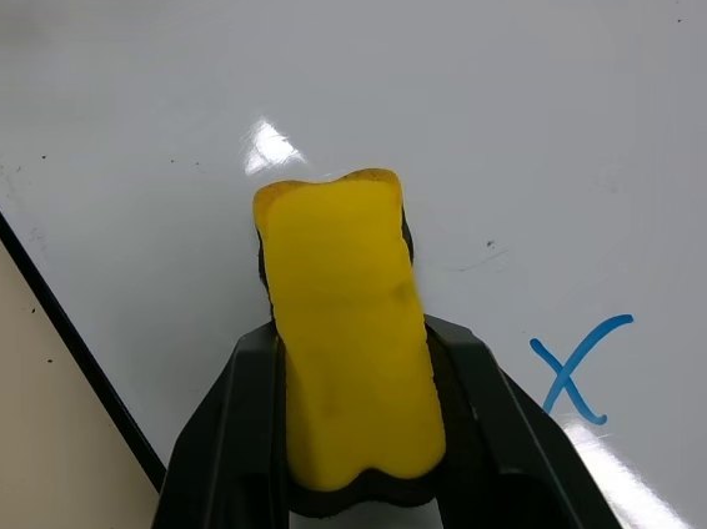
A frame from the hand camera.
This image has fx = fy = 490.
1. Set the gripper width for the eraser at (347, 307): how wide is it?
About 2.5 centimeters.
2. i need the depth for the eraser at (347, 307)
About 8.7 centimeters.
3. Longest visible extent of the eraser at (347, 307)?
About 6.1 centimeters.
